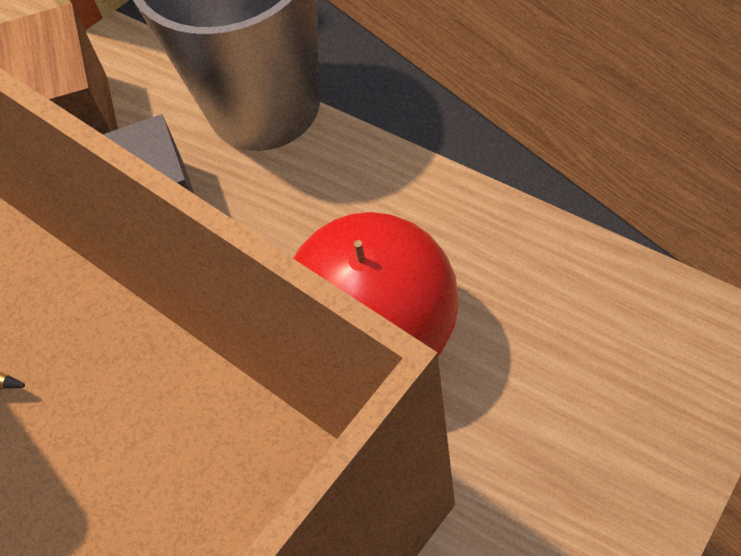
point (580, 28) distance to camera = 138.6 cm
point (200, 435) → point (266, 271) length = 12.2 cm
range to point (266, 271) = 28.4 cm
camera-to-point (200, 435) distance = 38.7 cm
